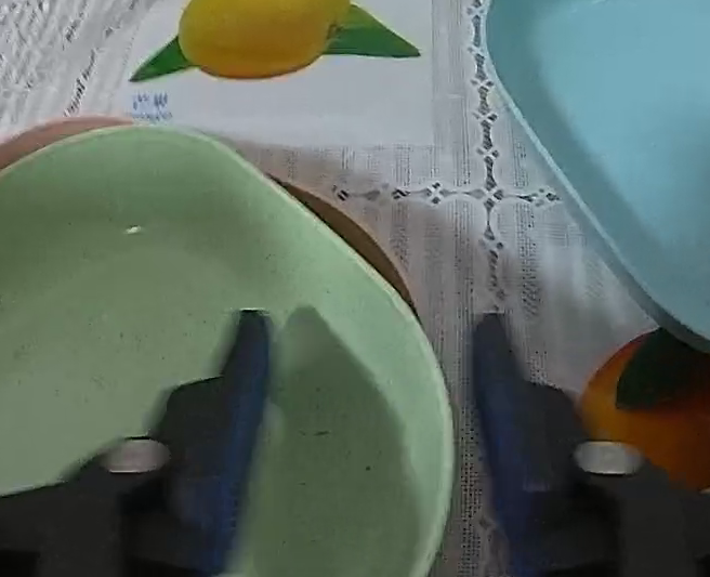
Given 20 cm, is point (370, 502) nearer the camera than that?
yep
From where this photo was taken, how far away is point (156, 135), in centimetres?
14.7 cm
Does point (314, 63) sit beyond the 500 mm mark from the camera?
nope
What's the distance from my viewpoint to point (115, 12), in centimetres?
21.8 cm
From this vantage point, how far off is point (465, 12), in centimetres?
19.3 cm
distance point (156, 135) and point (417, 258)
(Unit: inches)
2.7 in
